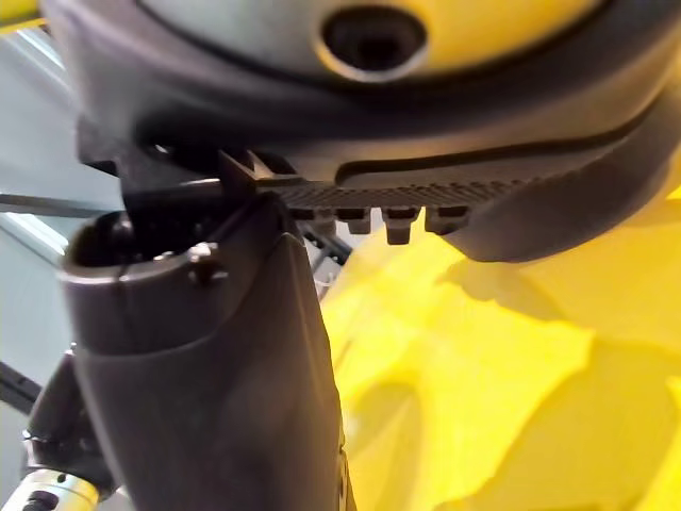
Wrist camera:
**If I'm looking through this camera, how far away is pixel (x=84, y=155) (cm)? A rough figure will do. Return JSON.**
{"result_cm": 6}

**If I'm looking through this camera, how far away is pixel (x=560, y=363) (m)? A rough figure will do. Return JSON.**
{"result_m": 0.16}

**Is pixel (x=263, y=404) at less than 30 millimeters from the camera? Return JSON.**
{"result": false}

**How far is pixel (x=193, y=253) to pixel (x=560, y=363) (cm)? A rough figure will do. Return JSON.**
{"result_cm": 18}

